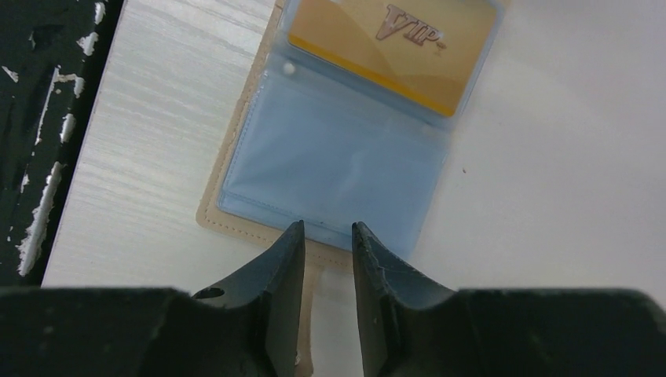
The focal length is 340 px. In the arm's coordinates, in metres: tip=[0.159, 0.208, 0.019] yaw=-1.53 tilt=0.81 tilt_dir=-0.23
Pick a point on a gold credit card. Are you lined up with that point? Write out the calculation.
Gold credit card: pixel (408, 42)
Spot straight below the gripper: (323, 224)
Gap right in the picture ≈ 0.037 m
Gap up in the picture ≈ 0.082 m
Picture right, in the arm's axes = (cos(yaw), sin(yaw)) = (cos(-1.53), sin(-1.53)) = (0.041, -0.999)
Picture up, in the arm's axes = (-sin(yaw), cos(yaw)) = (0.999, 0.041)
Move = gap right × picture right + gap up × picture up = 0.037 × (0.041, -0.999) + 0.082 × (0.999, 0.041) = (0.083, -0.034) m
New position = tip + move = (0.159, 0.208) + (0.083, -0.034) = (0.242, 0.174) m
Length of the move = √(0.083² + (-0.034)²) = 0.090 m
Lined up (within 0.02 m)? 0.090 ≥ 0.02, so no
